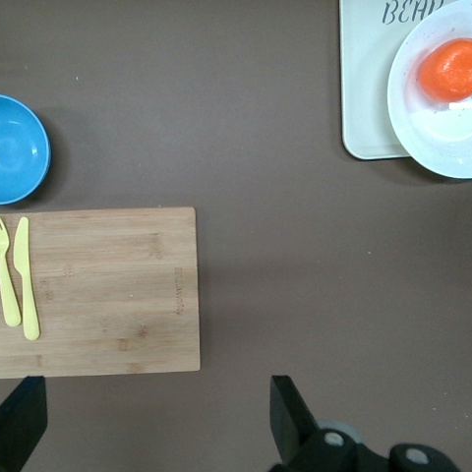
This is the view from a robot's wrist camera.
**Is the gap between the fingertips and the cutting board at (115, 270) smaller than 20 centimeters?**
no

